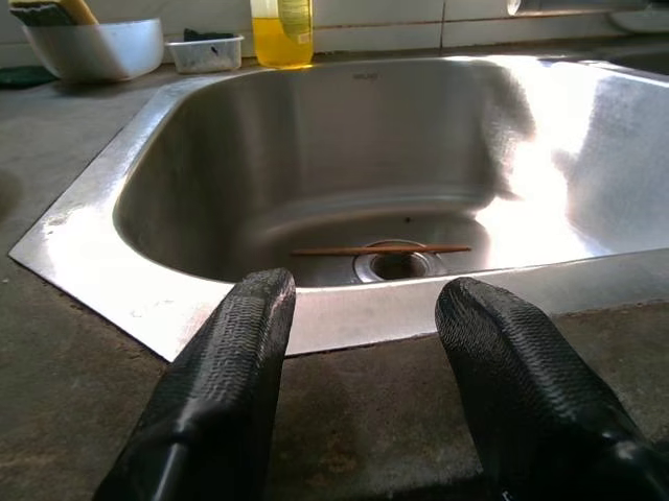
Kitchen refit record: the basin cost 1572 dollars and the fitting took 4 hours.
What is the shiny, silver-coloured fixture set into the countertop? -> A stainless steel sink
Estimate depth: the chopstick seen at column 378, row 248. Give it in inches. Roughly is fine. -> 21 inches
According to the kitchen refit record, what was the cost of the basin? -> The basin cost 1572 dollars.
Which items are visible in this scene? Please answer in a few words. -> Sink, brown stick, bottle, bowl, brush, plastic container
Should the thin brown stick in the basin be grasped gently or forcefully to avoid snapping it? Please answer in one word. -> Gently
